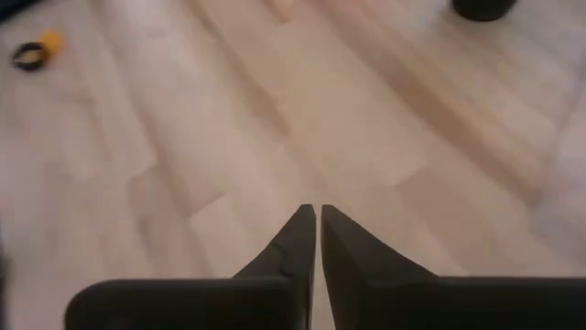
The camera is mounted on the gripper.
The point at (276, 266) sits 6.2 cm from the camera.
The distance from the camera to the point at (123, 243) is 29.6 cm.
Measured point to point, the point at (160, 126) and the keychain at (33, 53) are 26.1 cm apart.
